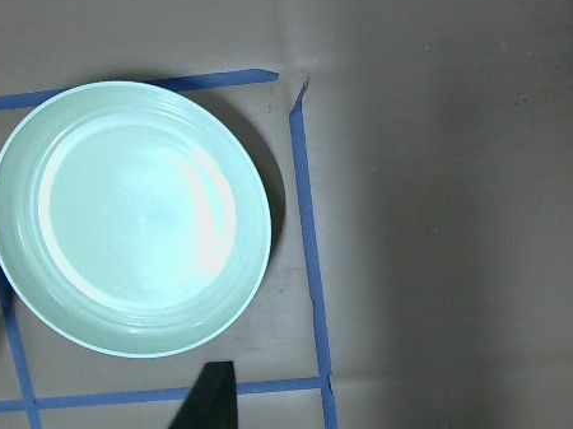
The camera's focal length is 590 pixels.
### What's the plate at pixel (129, 206)'s width? (in centimeters)
19.7

